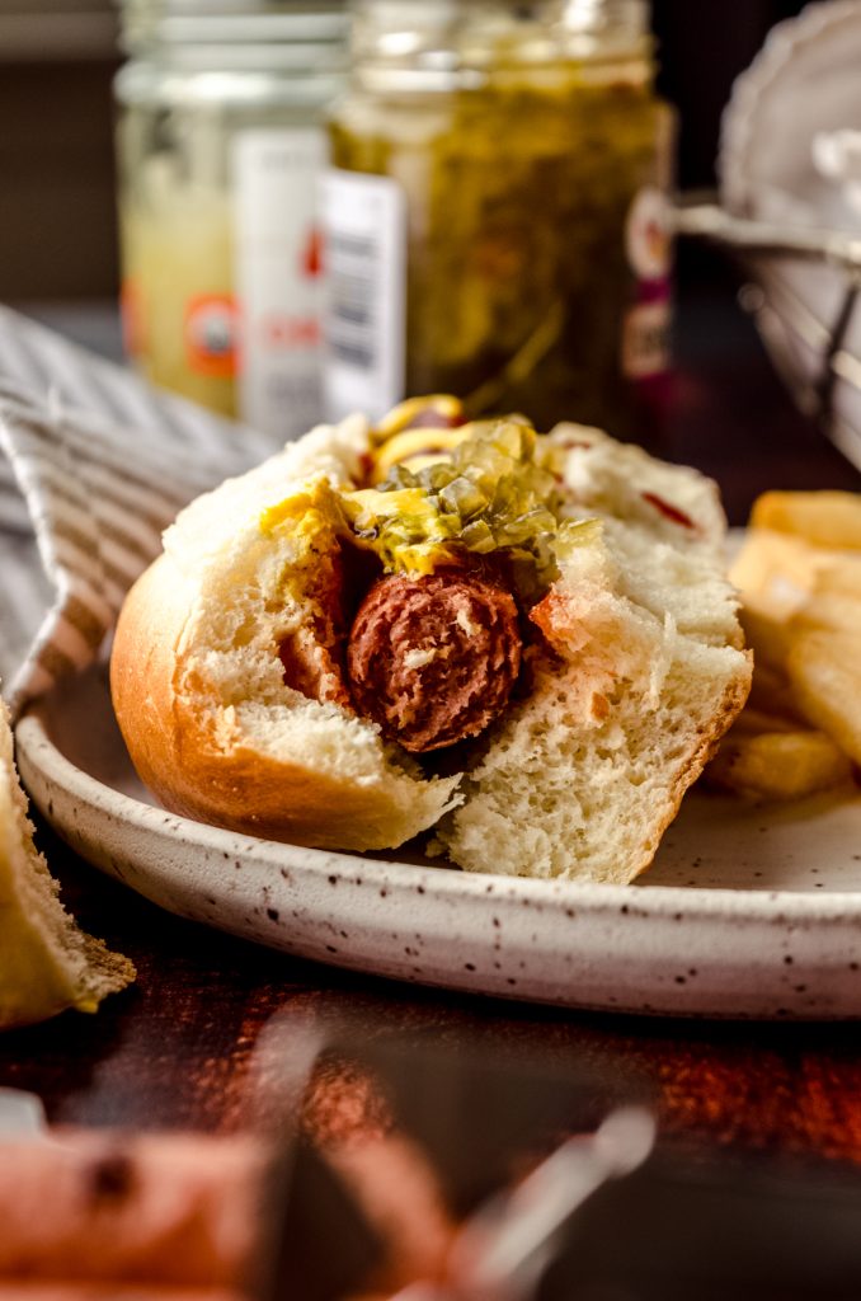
Prompt: What does the white label on bottle located at x=277, y=278 measure lengthwise? Answer in a sentence.
Response: The span of the white label on bottle located at x=277, y=278 along its longest direction is 2.9 in.

Prompt: Determine whether the french fry located at x=775, y=572 is narrower than 1 in.
Response: yes

Prompt: How far off is the french fry located at x=775, y=572 from whoever took this picture? Answer in a sentence.
Response: The camera is separated from the french fry located at x=775, y=572 by 16.4 in.

